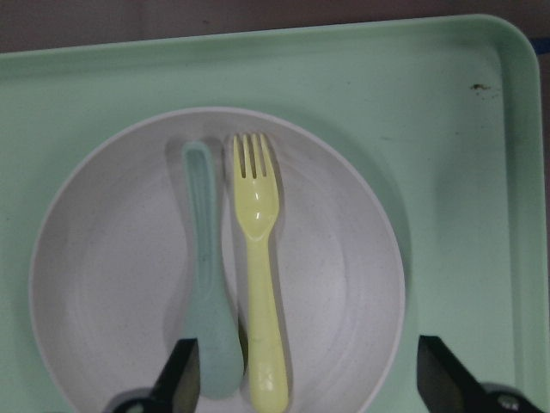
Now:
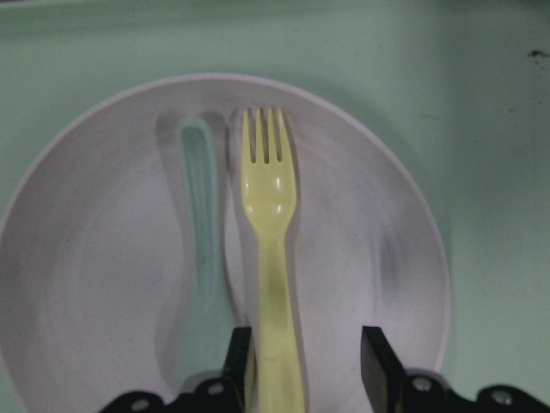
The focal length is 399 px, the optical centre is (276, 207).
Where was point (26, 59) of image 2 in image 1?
[59, 94]
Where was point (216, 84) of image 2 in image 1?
[214, 115]
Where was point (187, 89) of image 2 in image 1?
[191, 119]
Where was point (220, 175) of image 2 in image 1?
[217, 187]
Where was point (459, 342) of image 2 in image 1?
[418, 327]
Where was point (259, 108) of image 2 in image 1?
[246, 134]
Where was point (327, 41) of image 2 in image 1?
[305, 78]
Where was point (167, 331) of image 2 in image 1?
[173, 318]
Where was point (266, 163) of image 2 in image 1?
[254, 177]
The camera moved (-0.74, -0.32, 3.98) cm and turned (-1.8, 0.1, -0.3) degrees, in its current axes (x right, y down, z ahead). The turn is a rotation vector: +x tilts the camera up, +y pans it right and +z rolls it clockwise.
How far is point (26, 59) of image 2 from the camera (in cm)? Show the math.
Match in image 1: (59, 94)
Lens distortion: small
With the camera's turn undone = (59, 94) rotated by (1.8, -0.1, 0.3) degrees = (57, 79)
Disparity in x = 57 - 26 = 31 px
Pixels from centre = 57 - 276 = -219 px
Depth = (focal length · move right - pixels from centre · move ahead) / disparity = (399 · (-0.74) - (-219) · 3.98) / 31 = (-295.26 - (-871.62)) / 31 = 576.36 / 31 = 18.6 cm
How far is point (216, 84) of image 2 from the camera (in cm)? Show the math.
Match in image 1: (214, 115)
Lens distortion: small
With the camera's turn undone = (214, 115) rotated by (1.8, -0.1, 0.3) degrees = (213, 101)
Disparity in y = 101 - 84 = 17 px
Pixels from centre = 101 - 207 = -106 px
Depth = (focal length · move down - pixels from centre · move ahead) / disparity = (399 · (-0.32) - (-106) · 3.98) / 17 = (-127.68 - (-421.88)) / 17 = 294.2 / 17 = 17.3 cm
